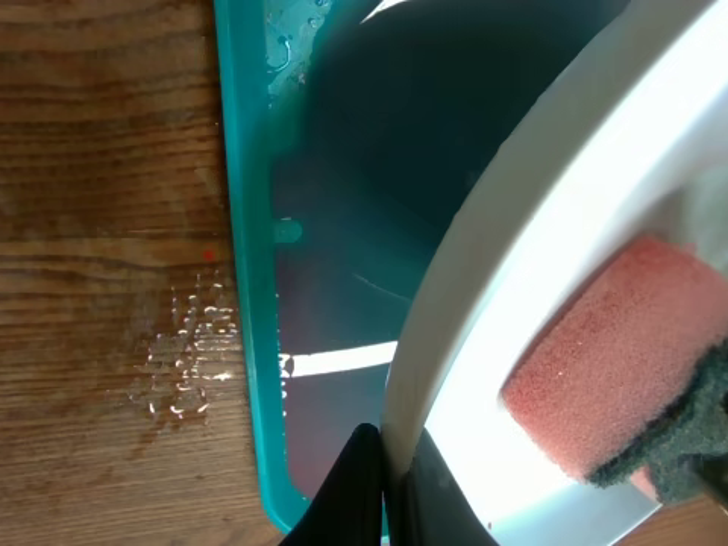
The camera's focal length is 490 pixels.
1. In the left-right direction, how far is the sponge at (636, 399) from the fingers? Round it. Answer in a sentence.
The off-center distance of the sponge at (636, 399) from the gripper centerline is 5 cm right.
2. How far forward along the approach axis does the sponge at (636, 399) sit relative to the gripper's fingertips? Round it. Answer in a sentence.
Measured along the approach axis, the fingertips are short of the sponge at (636, 399) by 1 cm.
